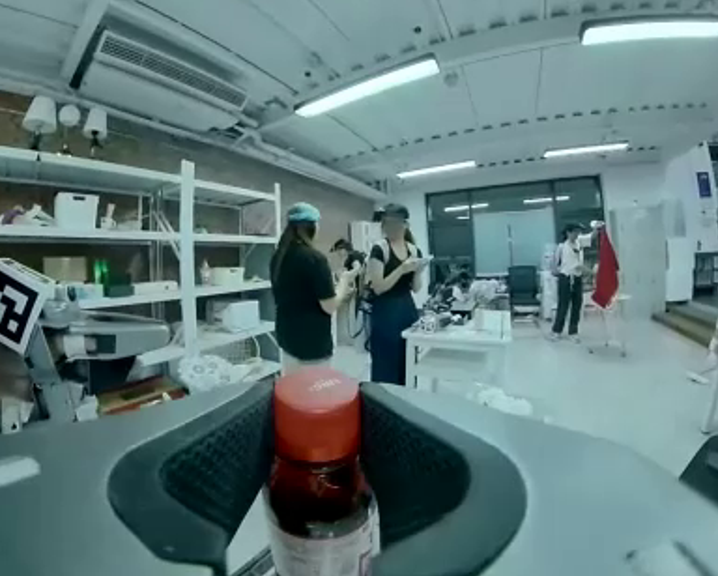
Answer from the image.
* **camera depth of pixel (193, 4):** 3ft
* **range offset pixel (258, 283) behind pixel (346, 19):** 3ft
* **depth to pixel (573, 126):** 9ft
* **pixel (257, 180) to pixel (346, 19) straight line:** 7ft
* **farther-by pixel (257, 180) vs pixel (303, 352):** 5ft
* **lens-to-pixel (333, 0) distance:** 4ft
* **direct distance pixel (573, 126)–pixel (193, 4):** 14ft
